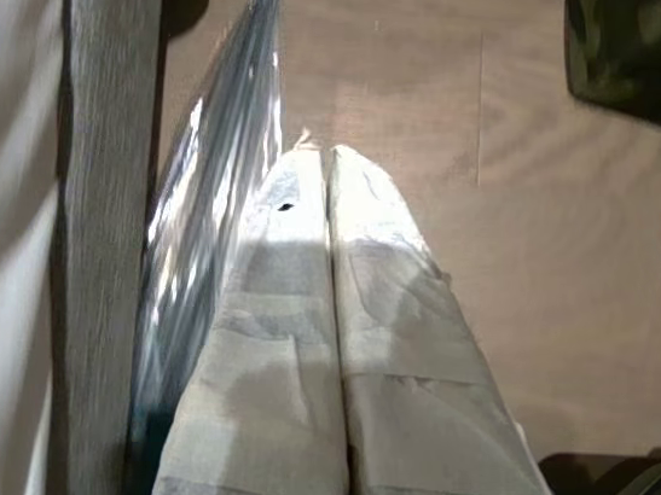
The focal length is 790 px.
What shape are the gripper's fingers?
Long and tapering towards the tips
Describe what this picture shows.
Two pale, wrapped gripper fingers point over a brown wood-look surface, with a shiny, streaky silver item and a grey strip to the left and dark objects at the right corners.
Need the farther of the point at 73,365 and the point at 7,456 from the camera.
The point at 73,365.
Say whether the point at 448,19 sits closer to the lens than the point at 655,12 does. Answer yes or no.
No.
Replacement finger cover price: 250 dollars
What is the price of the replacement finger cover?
250 dollars
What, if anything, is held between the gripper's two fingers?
The fingers are closed together with nothing visible between them.
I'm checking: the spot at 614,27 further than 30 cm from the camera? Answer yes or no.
Yes.
